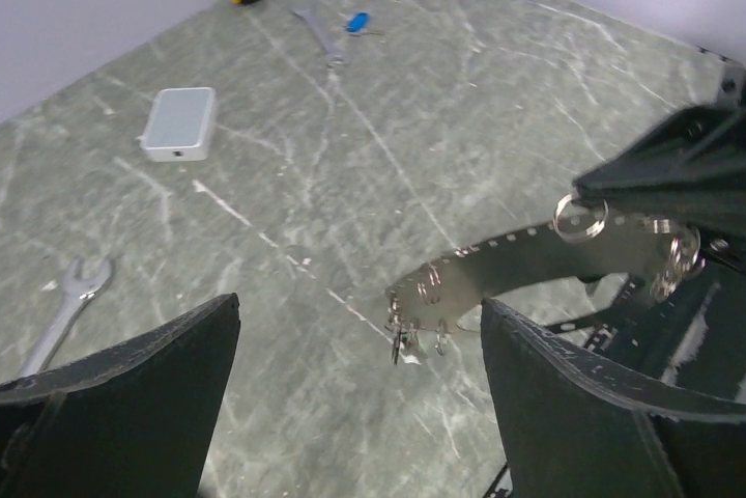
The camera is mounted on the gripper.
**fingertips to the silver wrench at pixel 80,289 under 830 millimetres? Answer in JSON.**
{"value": true}

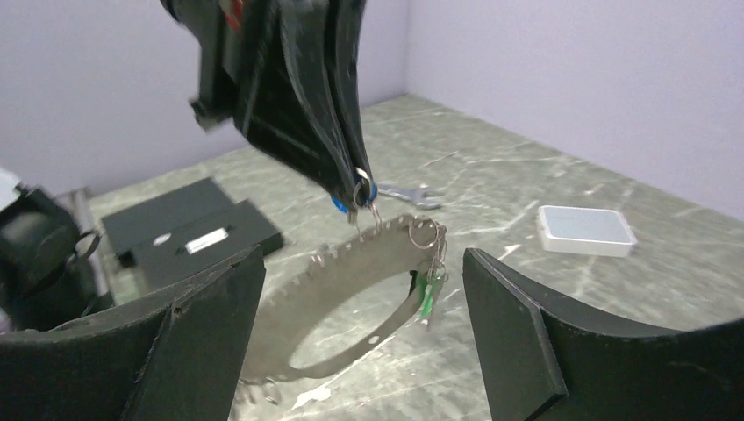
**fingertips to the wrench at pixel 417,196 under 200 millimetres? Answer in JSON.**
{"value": false}

